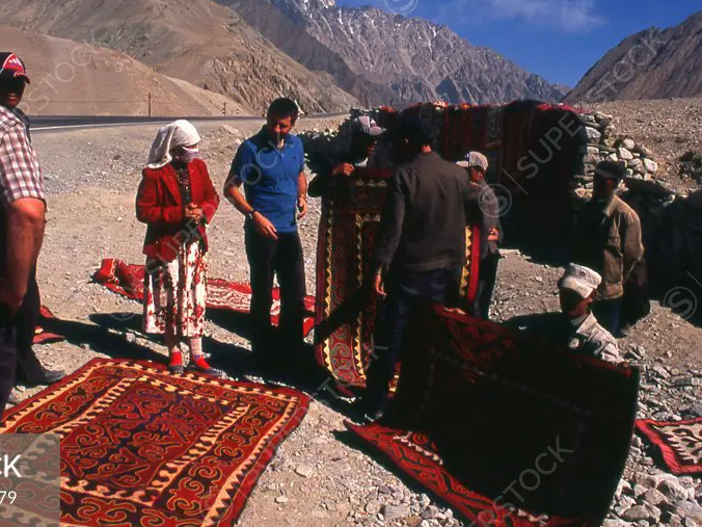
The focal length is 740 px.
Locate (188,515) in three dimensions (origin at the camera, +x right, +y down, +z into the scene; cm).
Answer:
(-71, 109, 319)

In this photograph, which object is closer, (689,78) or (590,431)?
(590,431)

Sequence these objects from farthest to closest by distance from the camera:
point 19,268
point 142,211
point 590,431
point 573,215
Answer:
point 573,215, point 142,211, point 590,431, point 19,268

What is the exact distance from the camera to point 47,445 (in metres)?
3.60

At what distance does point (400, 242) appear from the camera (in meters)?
4.14

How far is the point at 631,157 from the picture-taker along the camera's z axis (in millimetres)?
10188

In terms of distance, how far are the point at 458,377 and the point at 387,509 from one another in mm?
895

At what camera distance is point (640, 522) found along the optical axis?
359 cm

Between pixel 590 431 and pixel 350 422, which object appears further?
pixel 350 422

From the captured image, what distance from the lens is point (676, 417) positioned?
5.18 metres

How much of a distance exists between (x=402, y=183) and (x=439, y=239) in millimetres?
377

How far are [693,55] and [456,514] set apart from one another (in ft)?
264

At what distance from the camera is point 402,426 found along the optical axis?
14.2ft

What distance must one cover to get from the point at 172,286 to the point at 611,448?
266cm

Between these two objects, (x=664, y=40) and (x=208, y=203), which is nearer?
(x=208, y=203)

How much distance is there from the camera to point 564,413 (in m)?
3.56

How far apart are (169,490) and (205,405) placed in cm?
101

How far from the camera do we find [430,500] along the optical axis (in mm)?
3647

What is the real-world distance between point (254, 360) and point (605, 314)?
2771mm

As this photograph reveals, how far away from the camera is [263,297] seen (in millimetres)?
5010

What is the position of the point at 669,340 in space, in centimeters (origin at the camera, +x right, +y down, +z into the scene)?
(276, 67, 671)

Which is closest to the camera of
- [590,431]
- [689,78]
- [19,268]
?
[19,268]

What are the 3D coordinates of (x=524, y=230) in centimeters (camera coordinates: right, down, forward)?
(244, -47, 1066)
